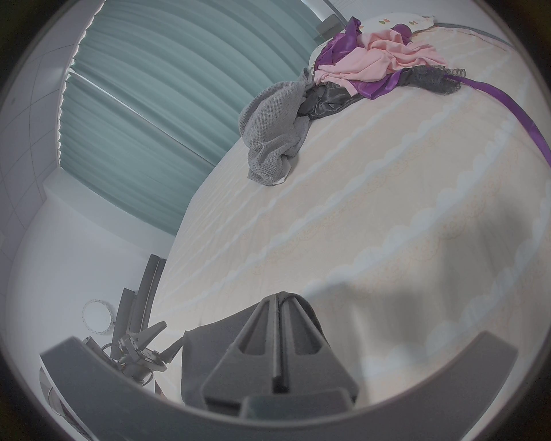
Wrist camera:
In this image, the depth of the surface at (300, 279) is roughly 14.3 centimeters.
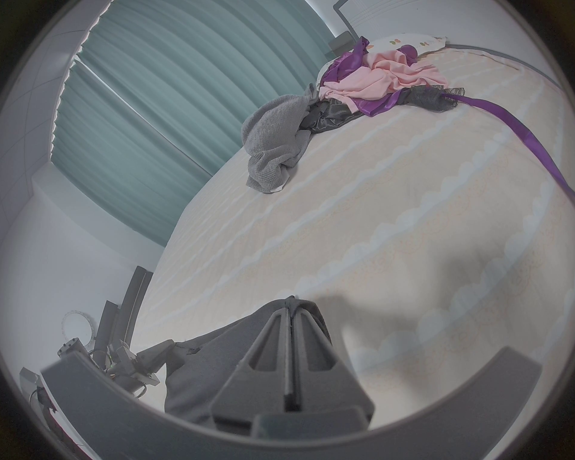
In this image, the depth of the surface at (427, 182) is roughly 11.2 centimeters.
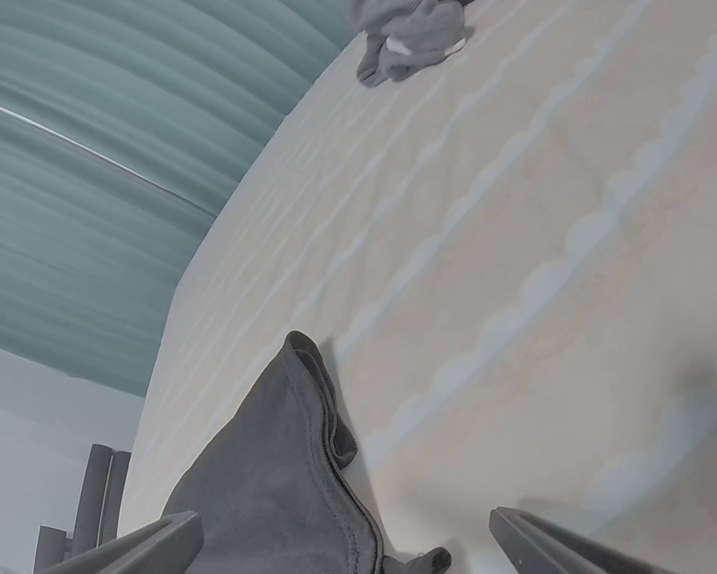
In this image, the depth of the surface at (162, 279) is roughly 164.5 centimeters.
